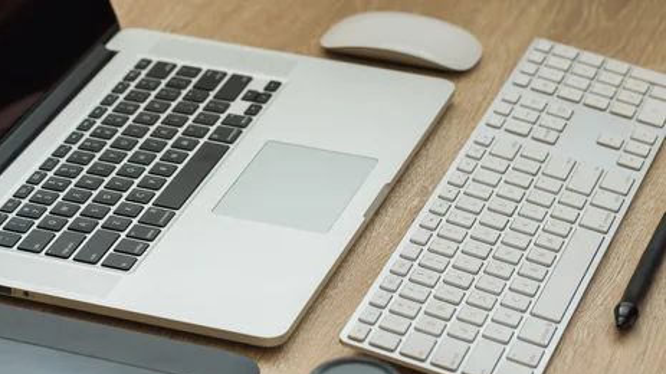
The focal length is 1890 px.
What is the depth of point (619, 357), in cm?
112.8
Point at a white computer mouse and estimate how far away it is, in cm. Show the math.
Pixel: (404, 40)
Edge pixels: (328, 30), (482, 51)
Apparent span = sqrt((482 - 328)^2 + (51 - 30)^2) = 155 px
Physical span ≈ 11.6 cm
Distance from the camera = focal length * physical span / apparent span = 1890 * 11.6 / 155 = 141.4 cm
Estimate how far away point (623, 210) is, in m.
1.229
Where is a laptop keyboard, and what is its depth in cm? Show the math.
Pixel: (130, 166)
Edge pixels: (12, 249), (251, 76)
Apparent span = sqrt((251 - 12)^2 + (249 - 76)^2) = 295 px
Physical span ≈ 20.1 cm
Distance from the camera = focal length * physical span / apparent span = 1890 * 20.1 / 295 = 128.8 cm
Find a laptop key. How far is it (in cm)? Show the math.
Pixel: (190, 177)
Edge pixels: (147, 223), (219, 144)
Apparent span = sqrt((219 - 147)^2 + (223 - 144)^2) = 107 px
Physical span ≈ 7.2 cm
Distance from the camera = focal length * physical span / apparent span = 1890 * 7.2 / 107 = 127.2 cm
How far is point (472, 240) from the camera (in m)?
1.197
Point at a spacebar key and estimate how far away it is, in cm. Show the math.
Pixel: (567, 275)
Edge pixels: (544, 320), (593, 232)
Apparent span = sqrt((593 - 544)^2 + (320 - 232)^2) = 101 px
Physical span ≈ 6.2 cm
Distance from the camera = focal length * physical span / apparent span = 1890 * 6.2 / 101 = 116.0 cm
